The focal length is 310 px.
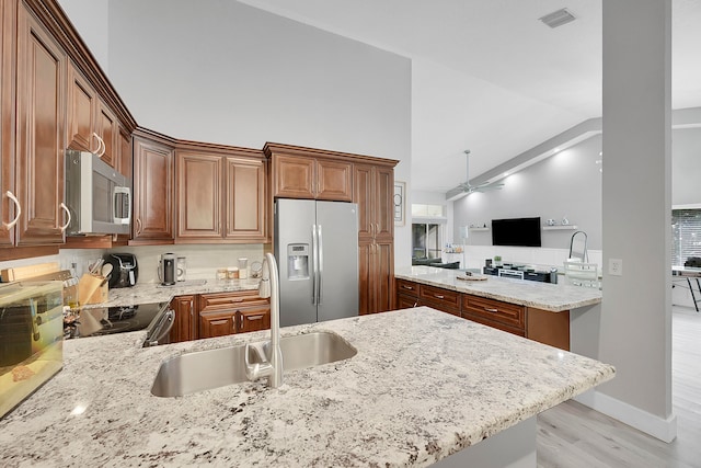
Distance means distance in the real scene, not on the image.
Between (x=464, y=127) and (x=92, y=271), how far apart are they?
627cm

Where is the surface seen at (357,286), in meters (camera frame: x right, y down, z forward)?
(0.07, 0.55, 3.21)

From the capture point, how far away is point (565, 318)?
8.01 ft

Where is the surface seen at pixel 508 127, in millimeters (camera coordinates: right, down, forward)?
(3397, -2280, 6641)

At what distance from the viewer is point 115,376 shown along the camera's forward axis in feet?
3.38

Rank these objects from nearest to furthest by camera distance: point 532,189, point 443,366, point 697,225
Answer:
point 443,366
point 697,225
point 532,189

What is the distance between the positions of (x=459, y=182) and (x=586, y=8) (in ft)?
22.7

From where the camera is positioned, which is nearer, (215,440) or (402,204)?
(215,440)

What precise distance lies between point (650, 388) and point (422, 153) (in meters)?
5.84

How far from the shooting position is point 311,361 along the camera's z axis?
57.1 inches

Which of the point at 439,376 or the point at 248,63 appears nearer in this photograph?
the point at 439,376

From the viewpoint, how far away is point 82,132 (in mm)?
1542

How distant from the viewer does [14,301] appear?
883mm

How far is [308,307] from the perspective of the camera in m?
2.94

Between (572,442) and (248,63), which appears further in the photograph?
(248,63)

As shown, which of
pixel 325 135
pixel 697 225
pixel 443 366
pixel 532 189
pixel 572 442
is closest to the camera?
pixel 443 366

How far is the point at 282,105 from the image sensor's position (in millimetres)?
3496

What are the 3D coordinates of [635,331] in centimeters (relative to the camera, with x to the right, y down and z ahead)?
(200, 68, 217)

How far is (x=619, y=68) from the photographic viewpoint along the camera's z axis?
2266 millimetres

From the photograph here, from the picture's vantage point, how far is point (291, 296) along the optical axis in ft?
9.38

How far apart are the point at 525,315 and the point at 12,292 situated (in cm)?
276

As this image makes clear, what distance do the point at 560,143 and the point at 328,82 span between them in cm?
630

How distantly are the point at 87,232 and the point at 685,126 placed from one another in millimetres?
8278
